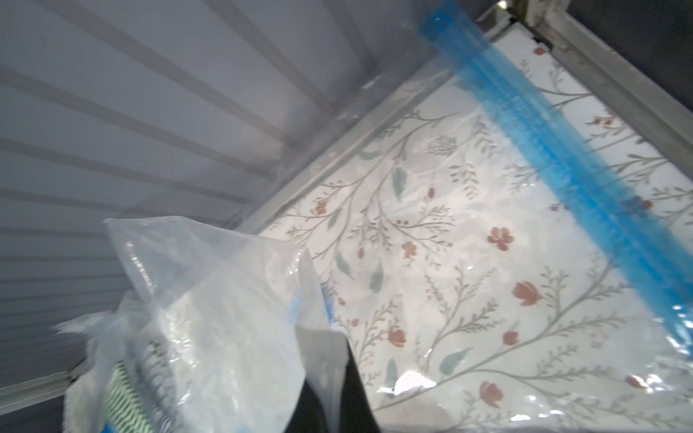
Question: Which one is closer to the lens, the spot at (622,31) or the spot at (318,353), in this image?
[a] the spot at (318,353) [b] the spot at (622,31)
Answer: [a] the spot at (318,353)

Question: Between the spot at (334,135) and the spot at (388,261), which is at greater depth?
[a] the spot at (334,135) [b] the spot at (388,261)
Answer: [a] the spot at (334,135)

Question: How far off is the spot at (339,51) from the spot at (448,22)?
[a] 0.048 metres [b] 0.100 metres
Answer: [b] 0.100 metres

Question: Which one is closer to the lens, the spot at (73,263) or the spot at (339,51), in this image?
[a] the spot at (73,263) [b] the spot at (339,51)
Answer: [b] the spot at (339,51)

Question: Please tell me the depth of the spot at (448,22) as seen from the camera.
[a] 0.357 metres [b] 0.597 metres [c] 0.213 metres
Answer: [c] 0.213 metres

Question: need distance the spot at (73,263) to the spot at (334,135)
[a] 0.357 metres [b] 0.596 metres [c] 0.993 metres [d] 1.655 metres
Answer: [a] 0.357 metres

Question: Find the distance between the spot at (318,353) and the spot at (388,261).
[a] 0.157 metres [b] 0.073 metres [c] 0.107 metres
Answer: [a] 0.157 metres

